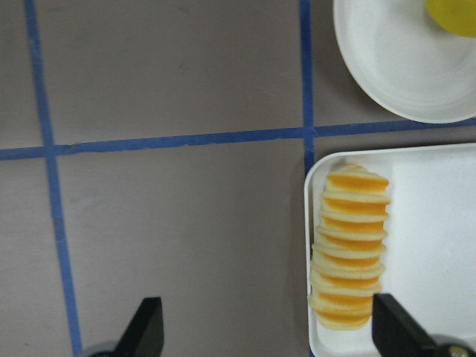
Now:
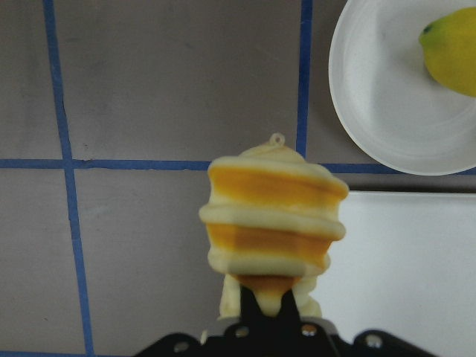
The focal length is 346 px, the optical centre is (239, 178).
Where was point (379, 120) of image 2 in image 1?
[386, 73]
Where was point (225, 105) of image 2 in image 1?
[224, 70]
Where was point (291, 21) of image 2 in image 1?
out of view
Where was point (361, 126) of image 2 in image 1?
[369, 79]
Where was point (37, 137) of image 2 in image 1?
[13, 122]
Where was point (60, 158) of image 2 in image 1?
[41, 144]
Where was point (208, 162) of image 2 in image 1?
[209, 135]
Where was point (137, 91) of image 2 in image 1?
[126, 62]
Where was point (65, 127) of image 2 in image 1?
[45, 108]
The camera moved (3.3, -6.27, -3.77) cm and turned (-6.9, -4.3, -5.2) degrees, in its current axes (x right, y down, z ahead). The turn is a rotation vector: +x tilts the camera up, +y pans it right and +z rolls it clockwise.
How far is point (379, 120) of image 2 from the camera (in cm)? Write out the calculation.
In image 1: (386, 73)
Lens distortion: small
Corrected for the turn = (386, 73) rotated by (6.9, 4.3, 5.2) degrees = (437, 37)
Disparity in y = 37 - 120 = -83 px
Pixels from centre = 37 - 178 = -141 px
Depth = (focal length × move down - pixels from centre × move ahead) / disparity = (346 × (-6.27) - (-141) × (-3.77)) / (-83) = (-2169.42 - 531.57) / (-83) = -2700.99 / (-83) = 32.5 cm
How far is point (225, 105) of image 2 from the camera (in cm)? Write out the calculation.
In image 1: (224, 70)
Lens distortion: small
Corrected for the turn = (224, 70) rotated by (6.9, 4.3, 5.2) degrees = (262, 22)
Disparity in y = 22 - 105 = -83 px
Pixels from centre = 22 - 178 = -156 px
Depth = (focal length × move down - pixels from centre × move ahead) / disparity = (346 × (-6.27) - (-156) × (-3.77)) / (-83) = (-2169.42 - 588.12) / (-83) = -2757.54 / (-83) = 33.2 cm
